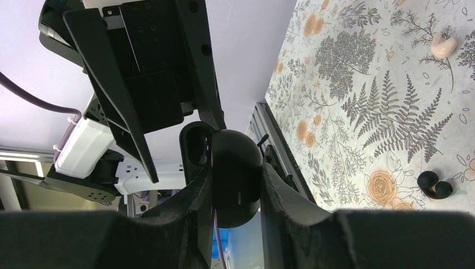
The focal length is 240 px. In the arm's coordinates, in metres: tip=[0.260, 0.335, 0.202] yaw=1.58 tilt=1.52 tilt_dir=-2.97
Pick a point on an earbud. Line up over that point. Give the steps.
Earbud: at (437, 190)
Spot straight below the gripper: (238, 167)
Error right in the picture ≈ -0.017 m, after correcting for the viewing angle (in raw pixels, the point is right of the landing spot)
Error up in the picture ≈ 0.006 m, after correcting for the viewing angle (in raw pixels, the point is below the landing spot)
Picture right, in the arm's axes = (cos(yaw), sin(yaw)) = (cos(1.58), sin(1.58)) = (-0.009, 1.000)
Picture up, in the arm's axes = (-sin(yaw), cos(yaw)) = (-1.000, -0.009)
Move = error right × picture right + error up × picture up = -0.017 × (-0.009, 1.000) + 0.006 × (-1.000, -0.009) = (-0.006, -0.017) m
Target = tip + move = (0.260, 0.335) + (-0.006, -0.017) = (0.254, 0.318) m
Distance to move = √((-0.006)² + (-0.017)²) = 0.018 m
Lined up before the move (within 0.02 m)? 0.018 < 0.02, so yes
